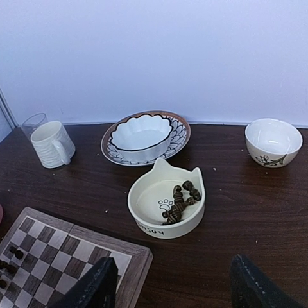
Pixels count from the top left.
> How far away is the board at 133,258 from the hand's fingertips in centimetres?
about 22.0 cm
